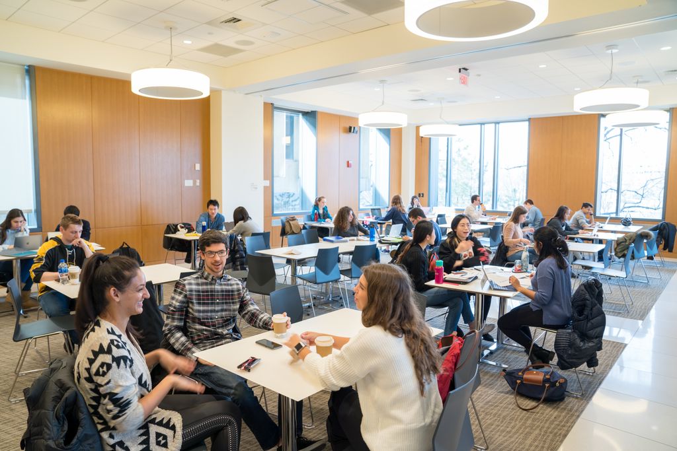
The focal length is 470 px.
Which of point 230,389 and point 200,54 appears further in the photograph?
point 200,54

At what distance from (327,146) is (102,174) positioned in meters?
5.67

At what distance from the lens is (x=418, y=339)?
2047 mm

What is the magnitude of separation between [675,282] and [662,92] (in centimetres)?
462

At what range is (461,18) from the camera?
3814mm

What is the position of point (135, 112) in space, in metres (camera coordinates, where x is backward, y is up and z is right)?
(-8.48, 2.02, -3.63)

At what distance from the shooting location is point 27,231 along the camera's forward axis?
21.7ft

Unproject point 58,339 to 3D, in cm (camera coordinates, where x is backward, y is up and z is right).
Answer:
(-496, -119, -293)

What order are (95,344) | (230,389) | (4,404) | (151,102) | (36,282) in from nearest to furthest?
(95,344)
(230,389)
(4,404)
(36,282)
(151,102)

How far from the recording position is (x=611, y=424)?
3.30 meters

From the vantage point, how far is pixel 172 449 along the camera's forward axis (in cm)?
197

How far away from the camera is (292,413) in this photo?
2.45 meters

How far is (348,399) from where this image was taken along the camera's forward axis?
2.41 m

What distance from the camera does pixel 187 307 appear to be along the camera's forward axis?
2.86 m

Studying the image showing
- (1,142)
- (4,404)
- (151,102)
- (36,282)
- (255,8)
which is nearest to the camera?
(4,404)

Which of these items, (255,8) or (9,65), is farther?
(9,65)

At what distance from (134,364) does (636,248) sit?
7.71 m

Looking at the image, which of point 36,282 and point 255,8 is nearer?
point 36,282

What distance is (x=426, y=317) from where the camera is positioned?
5914 millimetres

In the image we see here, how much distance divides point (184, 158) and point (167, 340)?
701cm

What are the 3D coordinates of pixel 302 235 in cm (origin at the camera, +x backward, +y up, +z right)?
(-699, -15, -53)

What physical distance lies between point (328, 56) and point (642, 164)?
8308 mm

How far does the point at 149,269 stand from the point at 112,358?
3.10m
